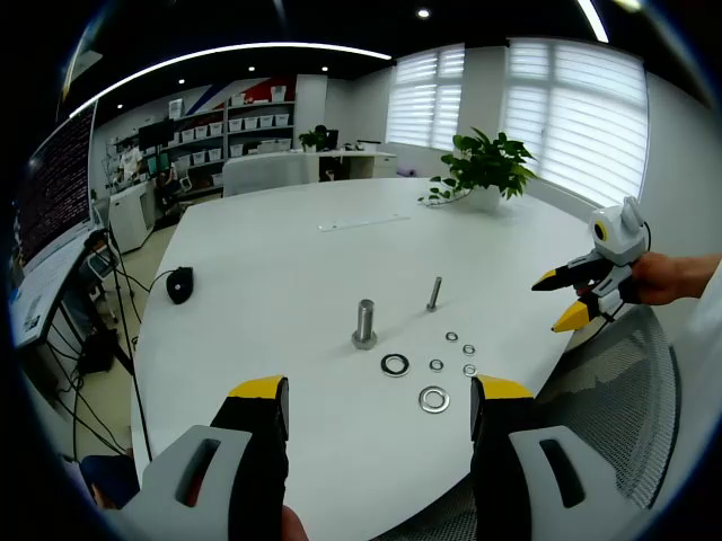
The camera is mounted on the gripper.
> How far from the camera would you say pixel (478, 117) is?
Somewhere near 220.7 centimetres.
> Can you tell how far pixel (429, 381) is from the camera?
Estimated at 26.7 centimetres.
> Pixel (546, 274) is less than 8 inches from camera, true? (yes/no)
No.
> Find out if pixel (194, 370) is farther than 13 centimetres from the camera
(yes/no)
Yes.
